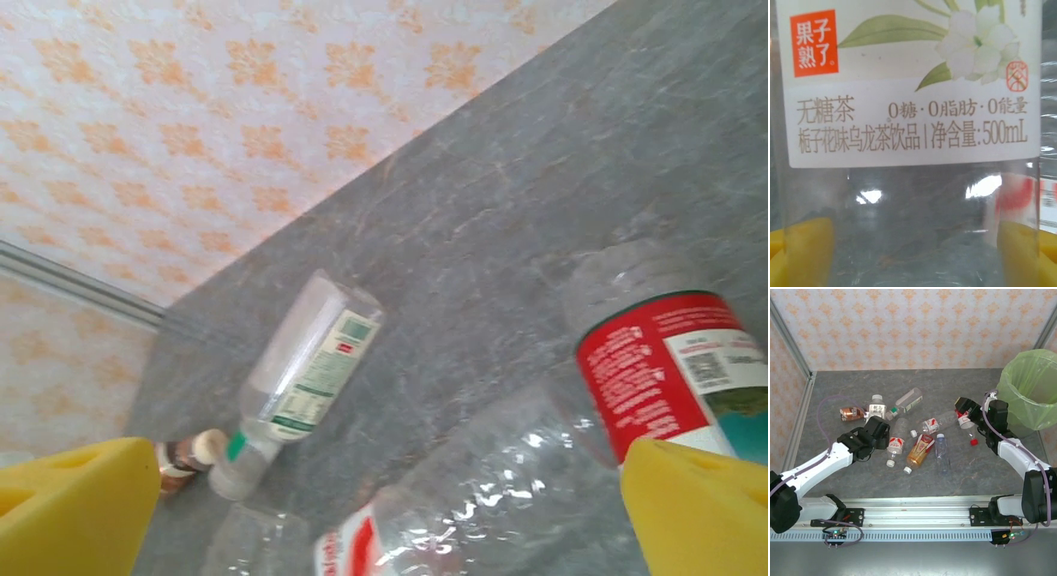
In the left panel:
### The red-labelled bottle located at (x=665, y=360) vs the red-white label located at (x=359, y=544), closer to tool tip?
the red-labelled bottle

